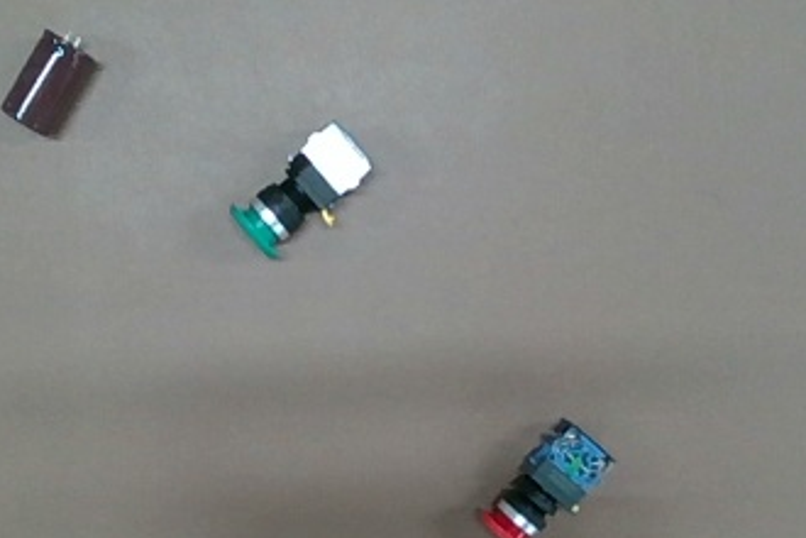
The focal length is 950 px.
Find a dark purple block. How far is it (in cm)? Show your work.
Position in the image: (52, 79)
Opposite edges: (24, 126), (77, 40)
Apparent span = √((77 − 24)² + (126 − 40)²) = 101 px
Actual span ≈ 5.4 cm
Depth = focal length × actual span / apparent span = 950 × 5.4 / 101 = 50.8 cm
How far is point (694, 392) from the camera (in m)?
0.560
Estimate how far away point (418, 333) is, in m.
0.555
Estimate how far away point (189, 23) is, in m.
0.530
